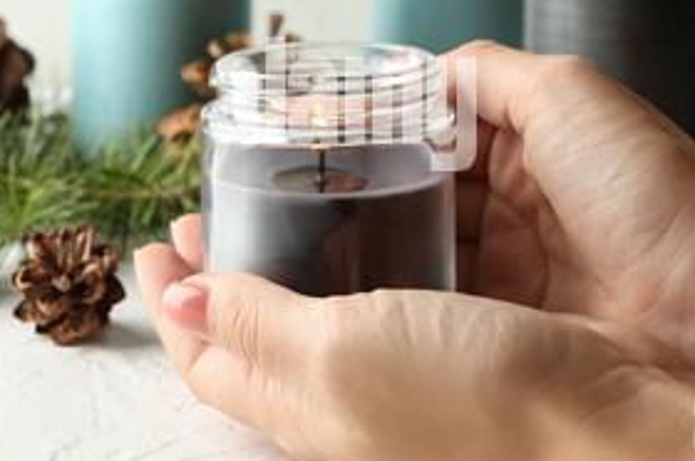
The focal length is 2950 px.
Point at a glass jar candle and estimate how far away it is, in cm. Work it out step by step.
Location: (331, 167)
Endpoints: (212, 80), (452, 259)
Size in the image = √((452 - 212)² + (259 - 80)²) = 299 px
Physical size ≈ 9.2 cm
Distance = focal length × physical size / size in the image = 2950 × 9.2 / 299 = 90.8 cm
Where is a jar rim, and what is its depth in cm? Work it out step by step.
Location: (328, 95)
Endpoints: (217, 95), (445, 95)
Size in the image = 445 - 217 = 228 px
Physical size ≈ 7.1 cm
Distance = focal length × physical size / size in the image = 2950 × 7.1 / 228 = 91.9 cm
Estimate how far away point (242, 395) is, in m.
0.88
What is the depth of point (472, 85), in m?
0.96
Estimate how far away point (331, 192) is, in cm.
89.4
